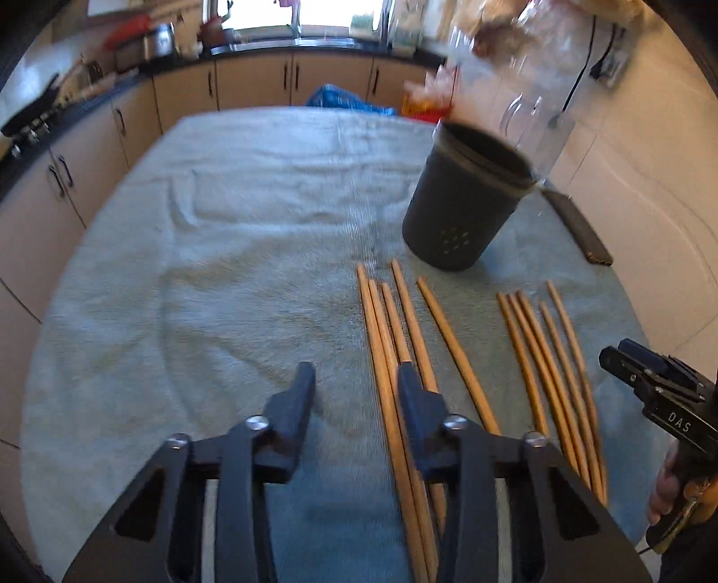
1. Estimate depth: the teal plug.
No teal plug in view, so I can't say.
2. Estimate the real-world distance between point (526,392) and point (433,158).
18.1 cm
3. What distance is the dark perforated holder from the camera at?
16.4 cm
